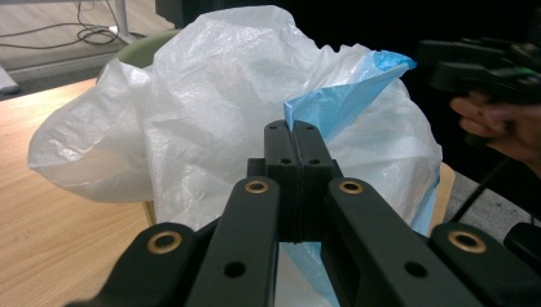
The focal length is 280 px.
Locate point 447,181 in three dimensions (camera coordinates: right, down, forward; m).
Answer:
(0.308, 0.050, 0.485)

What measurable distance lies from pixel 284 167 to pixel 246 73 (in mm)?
84

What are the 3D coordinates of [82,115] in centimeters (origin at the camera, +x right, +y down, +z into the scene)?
(-10.0, -2.0, 14.9)

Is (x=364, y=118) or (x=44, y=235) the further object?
(x=44, y=235)

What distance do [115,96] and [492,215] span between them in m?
1.70

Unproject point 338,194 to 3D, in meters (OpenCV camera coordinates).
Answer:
(0.018, 0.011, 0.075)

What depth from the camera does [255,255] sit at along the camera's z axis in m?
0.05

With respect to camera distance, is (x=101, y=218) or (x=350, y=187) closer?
(x=350, y=187)

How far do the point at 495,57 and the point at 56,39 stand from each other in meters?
2.19

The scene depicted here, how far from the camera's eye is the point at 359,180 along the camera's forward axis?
0.08 m

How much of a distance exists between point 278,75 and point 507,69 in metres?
0.25

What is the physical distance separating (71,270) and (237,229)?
0.29 metres

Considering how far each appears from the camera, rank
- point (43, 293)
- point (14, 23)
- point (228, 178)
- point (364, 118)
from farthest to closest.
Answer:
1. point (14, 23)
2. point (43, 293)
3. point (364, 118)
4. point (228, 178)

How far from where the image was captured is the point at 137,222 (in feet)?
1.04

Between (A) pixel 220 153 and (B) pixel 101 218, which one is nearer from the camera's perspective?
(A) pixel 220 153

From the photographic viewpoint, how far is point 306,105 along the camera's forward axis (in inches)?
5.28

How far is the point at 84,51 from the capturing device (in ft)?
5.54

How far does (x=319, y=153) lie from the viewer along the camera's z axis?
94mm

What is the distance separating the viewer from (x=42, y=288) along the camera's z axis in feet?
0.82

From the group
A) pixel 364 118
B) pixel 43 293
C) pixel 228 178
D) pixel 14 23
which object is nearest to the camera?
pixel 228 178

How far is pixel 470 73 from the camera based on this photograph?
26.3 centimetres

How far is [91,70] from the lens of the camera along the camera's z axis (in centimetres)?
158.2
